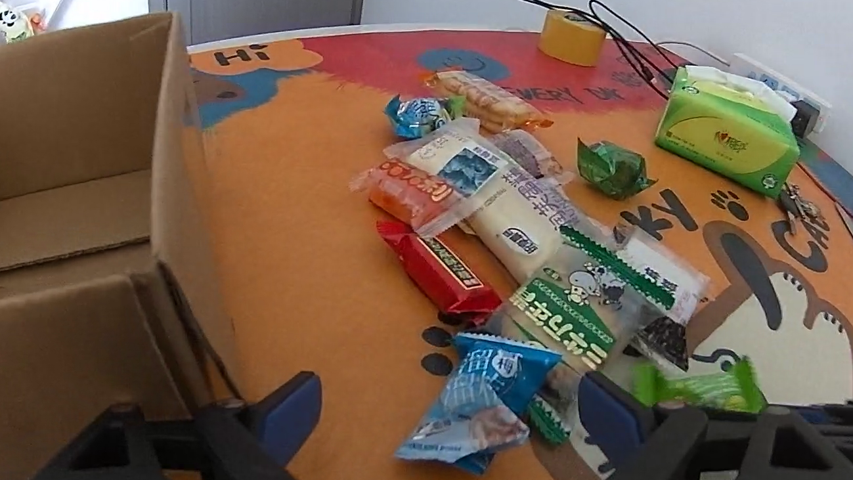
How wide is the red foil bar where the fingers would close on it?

Somewhere near 0.023 meters.

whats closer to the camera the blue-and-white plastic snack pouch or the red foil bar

It's the blue-and-white plastic snack pouch.

